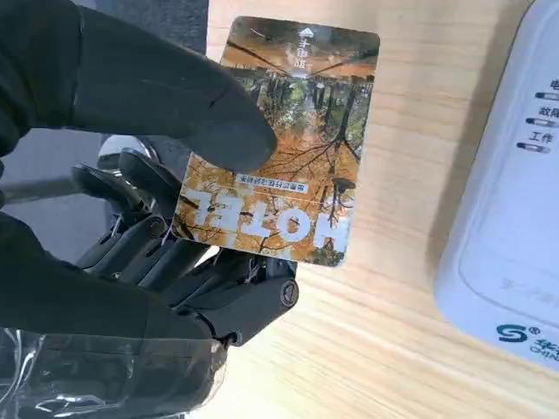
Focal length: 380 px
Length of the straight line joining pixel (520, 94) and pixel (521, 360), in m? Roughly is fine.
0.11
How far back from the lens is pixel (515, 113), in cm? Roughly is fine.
13
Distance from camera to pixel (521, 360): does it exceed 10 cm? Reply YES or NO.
YES
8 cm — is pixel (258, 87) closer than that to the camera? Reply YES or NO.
NO
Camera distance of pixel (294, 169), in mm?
120
